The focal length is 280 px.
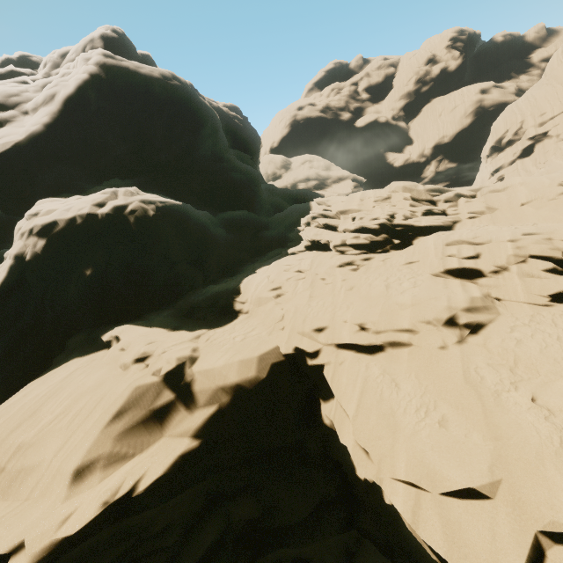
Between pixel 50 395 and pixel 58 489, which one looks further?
pixel 50 395

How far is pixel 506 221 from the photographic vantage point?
43.1 ft

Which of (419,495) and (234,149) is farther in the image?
(234,149)

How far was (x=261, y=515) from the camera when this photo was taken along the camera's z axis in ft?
30.9

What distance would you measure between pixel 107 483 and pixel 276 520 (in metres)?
5.48

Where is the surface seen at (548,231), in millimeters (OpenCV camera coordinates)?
(9262, -1724, 9766)

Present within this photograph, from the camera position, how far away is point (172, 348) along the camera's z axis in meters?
10.5

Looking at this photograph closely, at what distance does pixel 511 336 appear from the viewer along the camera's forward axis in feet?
23.8

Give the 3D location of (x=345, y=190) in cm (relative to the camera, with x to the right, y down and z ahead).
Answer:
(1671, -2385, 7375)

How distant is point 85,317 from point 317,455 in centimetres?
1193

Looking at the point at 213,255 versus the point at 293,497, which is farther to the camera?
the point at 213,255

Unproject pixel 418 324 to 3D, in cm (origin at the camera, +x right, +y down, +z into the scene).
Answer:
(401, 125, 826)

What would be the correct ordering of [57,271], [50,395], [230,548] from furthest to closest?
[57,271] → [50,395] → [230,548]

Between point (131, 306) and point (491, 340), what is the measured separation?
14.9 m

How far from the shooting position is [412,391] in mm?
6801

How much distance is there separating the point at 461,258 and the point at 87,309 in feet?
53.7

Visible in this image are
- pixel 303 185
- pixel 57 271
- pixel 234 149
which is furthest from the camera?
pixel 303 185

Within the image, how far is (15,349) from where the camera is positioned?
12516 millimetres

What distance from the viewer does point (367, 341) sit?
8.80m

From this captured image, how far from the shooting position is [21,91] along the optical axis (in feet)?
86.7

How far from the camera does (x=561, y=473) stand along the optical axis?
13.2 ft

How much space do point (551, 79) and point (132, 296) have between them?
80583 mm

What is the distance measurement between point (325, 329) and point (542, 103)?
71077 mm
